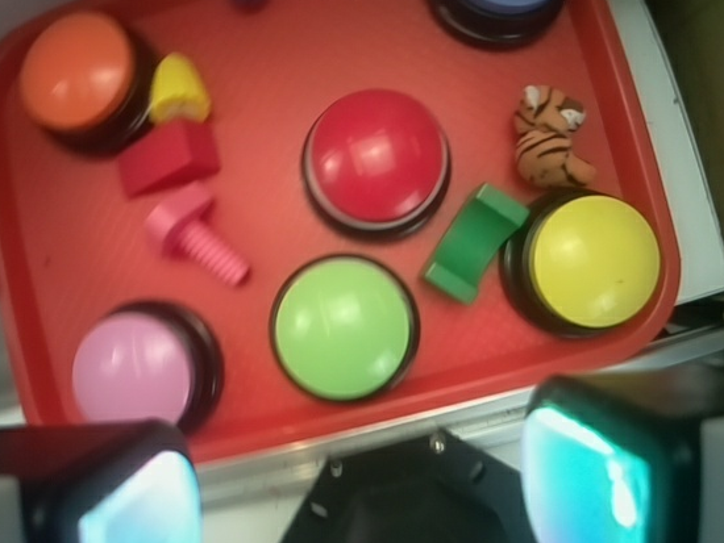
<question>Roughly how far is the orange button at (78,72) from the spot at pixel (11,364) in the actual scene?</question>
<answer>18.5 cm</answer>
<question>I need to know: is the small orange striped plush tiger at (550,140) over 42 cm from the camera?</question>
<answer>No</answer>
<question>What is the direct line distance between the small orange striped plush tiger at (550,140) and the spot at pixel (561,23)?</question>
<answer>10.4 cm</answer>
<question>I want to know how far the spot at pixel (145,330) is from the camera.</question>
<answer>23.7 cm</answer>
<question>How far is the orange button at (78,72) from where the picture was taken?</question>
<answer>24.1 cm</answer>
